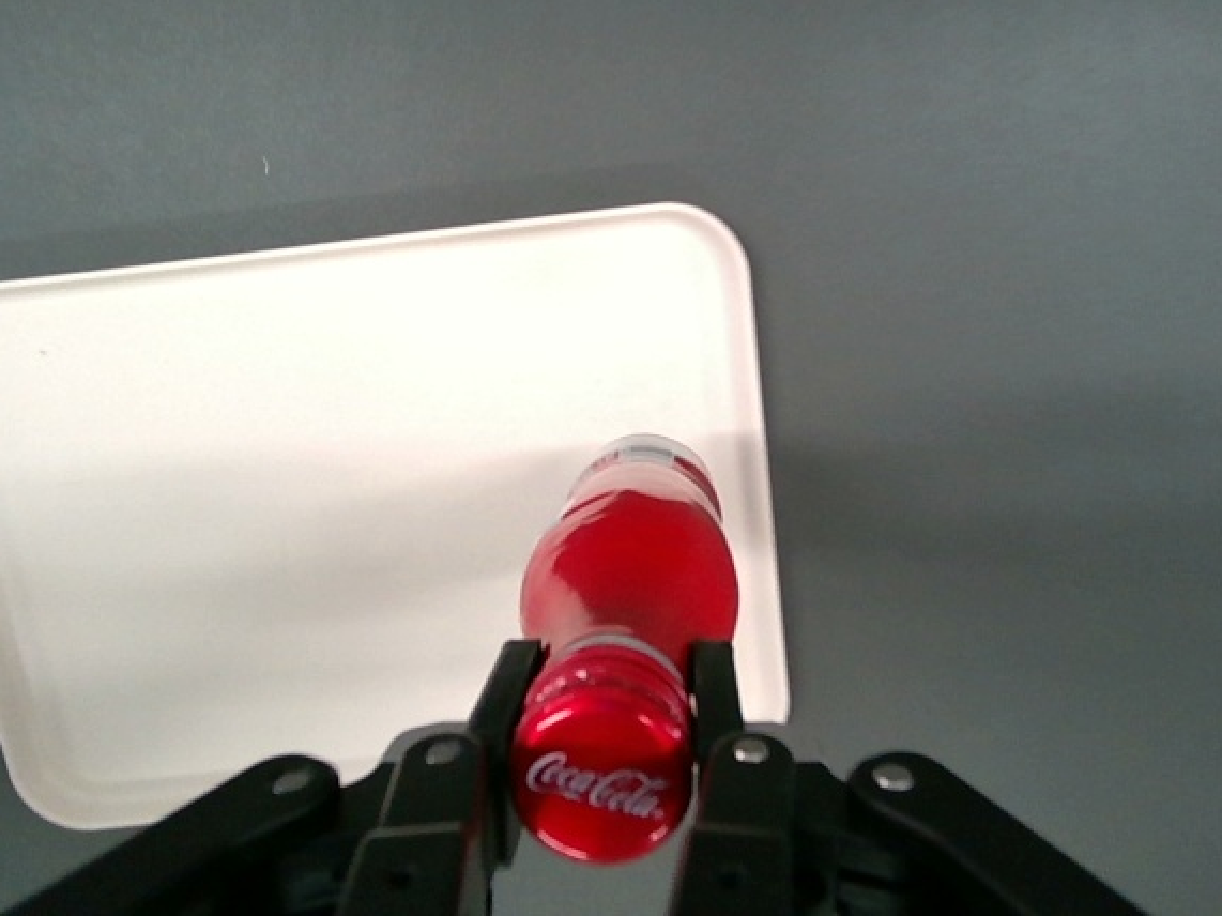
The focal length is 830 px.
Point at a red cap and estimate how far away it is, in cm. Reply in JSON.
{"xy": [602, 735], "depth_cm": 11.7}
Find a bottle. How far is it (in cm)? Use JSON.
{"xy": [632, 583], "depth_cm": 16.0}
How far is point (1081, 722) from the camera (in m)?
0.410
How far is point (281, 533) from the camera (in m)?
0.387
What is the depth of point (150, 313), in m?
0.368
